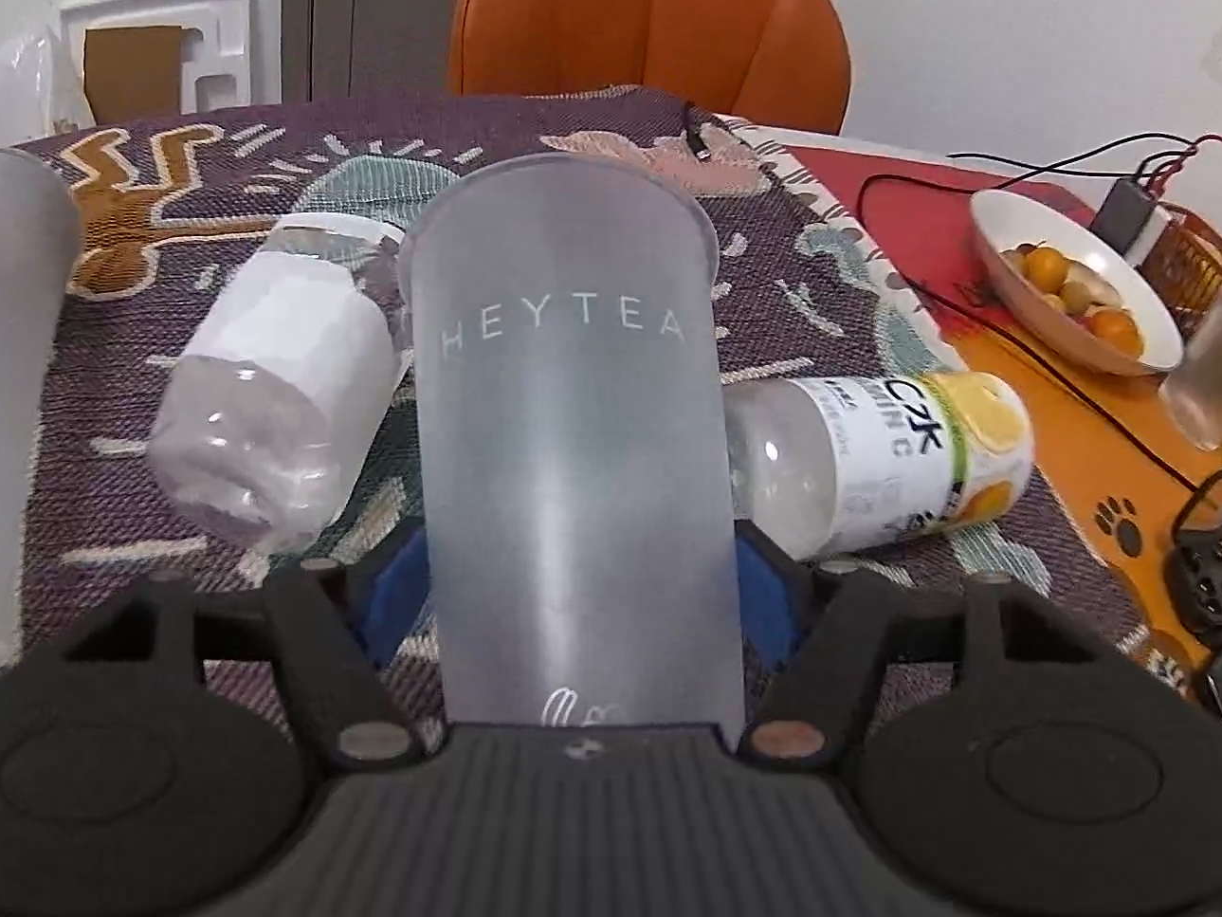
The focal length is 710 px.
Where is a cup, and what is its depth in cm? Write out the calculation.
Location: (554, 279)
Edge pixels: (422, 460), (725, 442)
Size in the image = sqrt((725 - 422)**2 + (460 - 442)**2) = 304 px
True size ~ 5.8 cm
Depth = focal length * true size / size in the image = 710 * 5.8 / 304 = 13.5 cm
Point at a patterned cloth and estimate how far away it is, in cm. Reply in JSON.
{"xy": [174, 197], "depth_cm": 32.0}
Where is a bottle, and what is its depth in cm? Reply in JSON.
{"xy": [838, 467], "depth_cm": 20.0}
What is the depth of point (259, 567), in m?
0.199
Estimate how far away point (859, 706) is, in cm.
6.5
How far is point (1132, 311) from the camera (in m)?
0.433
